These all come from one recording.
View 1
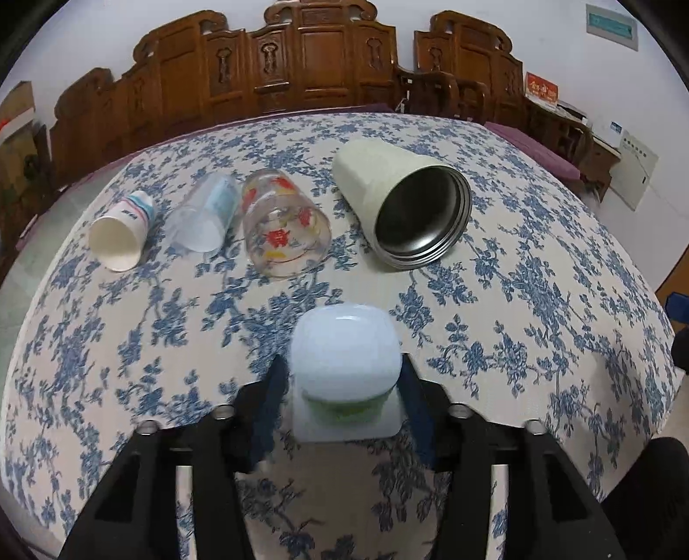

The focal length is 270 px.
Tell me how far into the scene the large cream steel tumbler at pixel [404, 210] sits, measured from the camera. 0.226 m
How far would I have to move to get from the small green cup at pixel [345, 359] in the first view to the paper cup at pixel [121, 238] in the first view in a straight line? 0.265 m
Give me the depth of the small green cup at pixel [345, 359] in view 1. 0.103 m
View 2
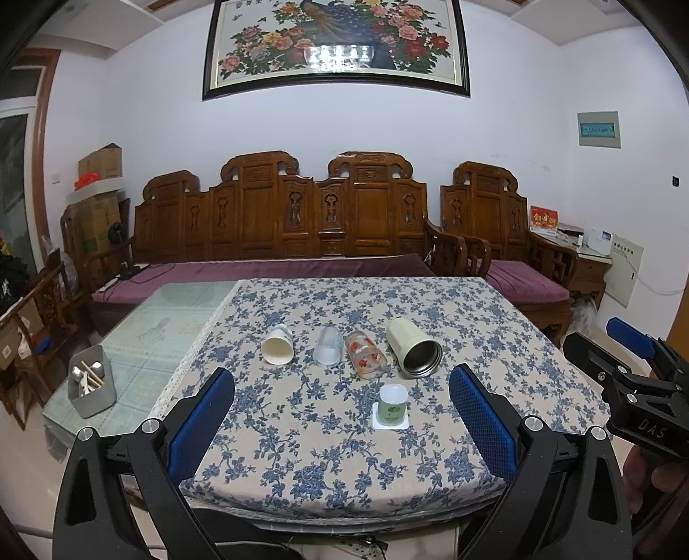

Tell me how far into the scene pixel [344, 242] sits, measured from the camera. 1.629 m
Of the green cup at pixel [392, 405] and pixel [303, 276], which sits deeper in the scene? pixel [303, 276]
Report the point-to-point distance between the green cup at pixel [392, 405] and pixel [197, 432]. 0.364 m
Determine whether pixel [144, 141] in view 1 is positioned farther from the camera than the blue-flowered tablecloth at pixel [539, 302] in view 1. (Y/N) Y
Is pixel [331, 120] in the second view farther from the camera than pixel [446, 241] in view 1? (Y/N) Y
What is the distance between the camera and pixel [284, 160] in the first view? 0.377 m
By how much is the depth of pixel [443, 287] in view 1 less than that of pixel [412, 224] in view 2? 1.407 m
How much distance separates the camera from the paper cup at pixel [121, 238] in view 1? 0.205 m
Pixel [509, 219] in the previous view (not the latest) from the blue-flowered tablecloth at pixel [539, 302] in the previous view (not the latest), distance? 0.132 m
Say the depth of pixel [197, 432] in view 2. 0.073 m
